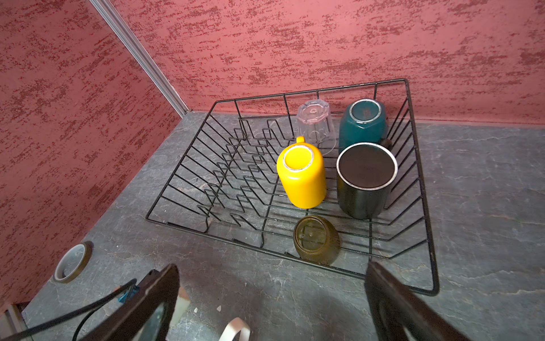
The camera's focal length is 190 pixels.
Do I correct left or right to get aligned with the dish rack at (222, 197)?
Left
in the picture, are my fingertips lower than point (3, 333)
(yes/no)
No
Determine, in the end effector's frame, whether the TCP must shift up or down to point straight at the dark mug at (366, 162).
Down
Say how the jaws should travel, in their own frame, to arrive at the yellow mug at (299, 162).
Right: 0.053 metres / down: 0.049 metres / forward: 0.220 metres
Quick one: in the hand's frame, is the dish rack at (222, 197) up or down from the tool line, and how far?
Down: 0.199 metres
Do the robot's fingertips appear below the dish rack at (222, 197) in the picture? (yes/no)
Yes
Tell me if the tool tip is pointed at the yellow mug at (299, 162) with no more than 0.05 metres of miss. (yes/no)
No
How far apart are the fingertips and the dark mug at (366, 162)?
0.241 metres
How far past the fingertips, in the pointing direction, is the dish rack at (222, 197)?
0.342 metres
